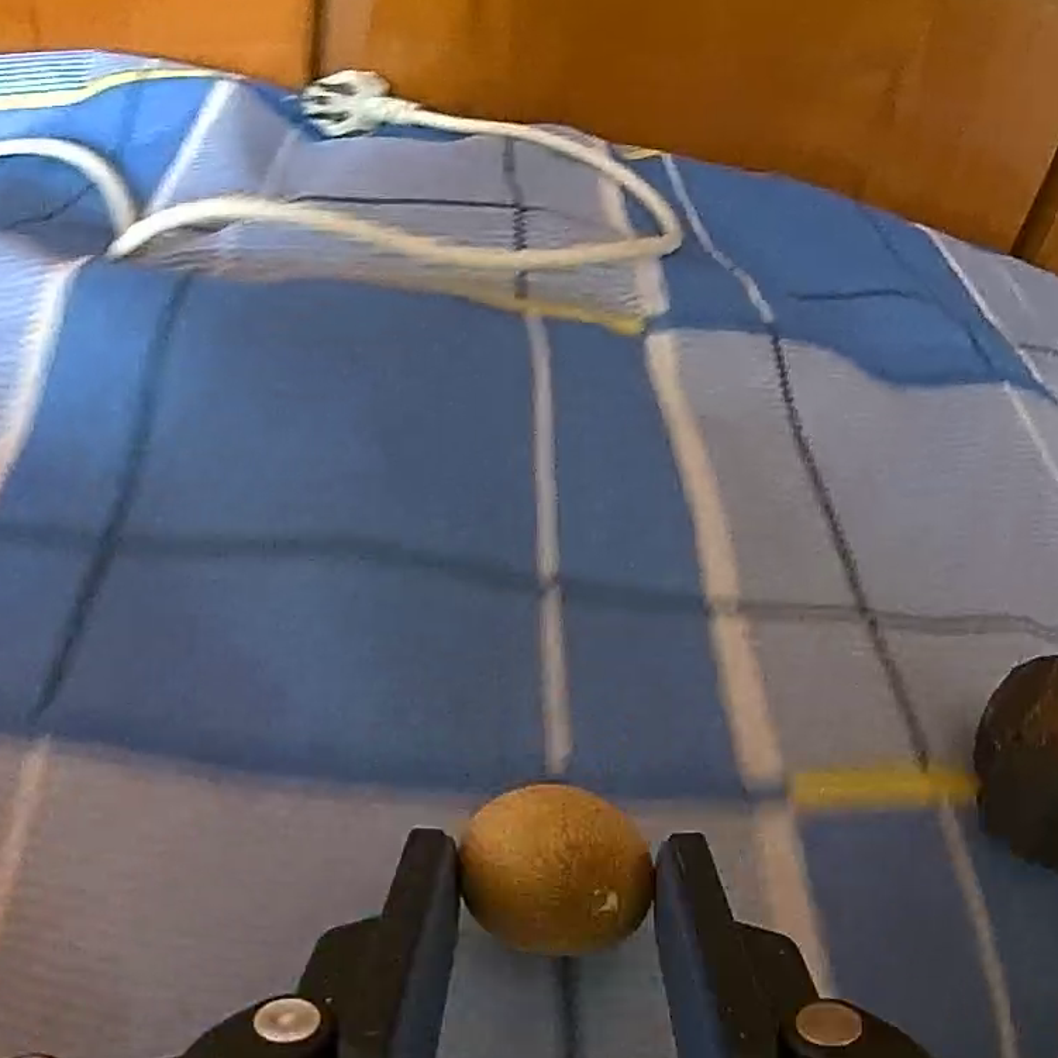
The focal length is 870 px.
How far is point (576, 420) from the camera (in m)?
0.21
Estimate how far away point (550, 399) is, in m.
0.21
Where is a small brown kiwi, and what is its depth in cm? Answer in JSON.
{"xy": [555, 869], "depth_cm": 10.6}
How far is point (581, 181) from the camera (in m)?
0.29
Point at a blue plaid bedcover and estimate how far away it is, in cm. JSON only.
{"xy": [334, 521], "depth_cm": 17.6}
